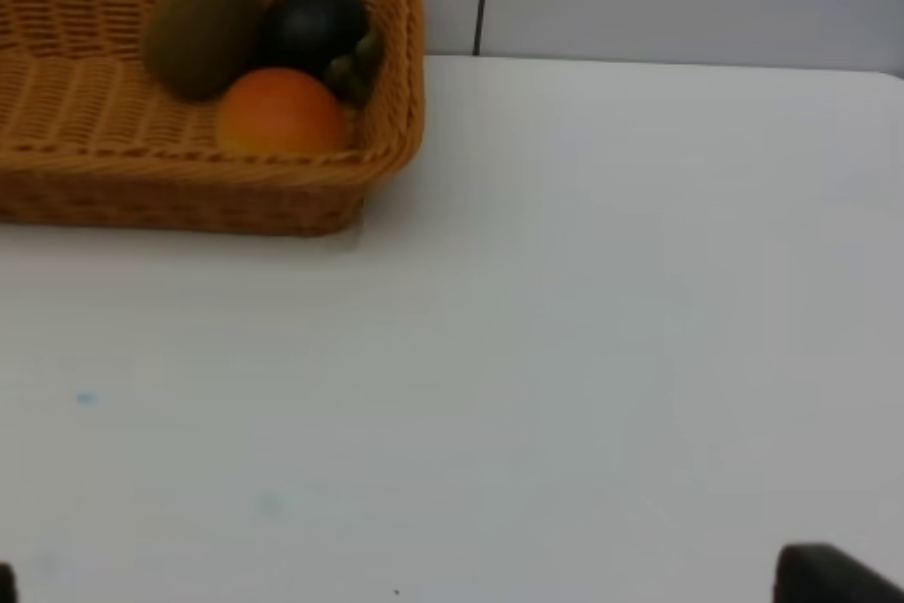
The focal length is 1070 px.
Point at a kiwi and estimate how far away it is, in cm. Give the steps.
Pixel: (197, 42)
Edges: (156, 4), (251, 51)
Size in pixels = sqrt((251 - 156)^2 + (51 - 4)^2) = 106 px
True size ≈ 6.3 cm
Depth = focal length * true size / size in pixels = 1070 * 6.3 / 106 = 63.6 cm
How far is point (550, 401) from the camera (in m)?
0.53
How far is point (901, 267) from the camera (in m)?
0.60
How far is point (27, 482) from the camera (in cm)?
49.1
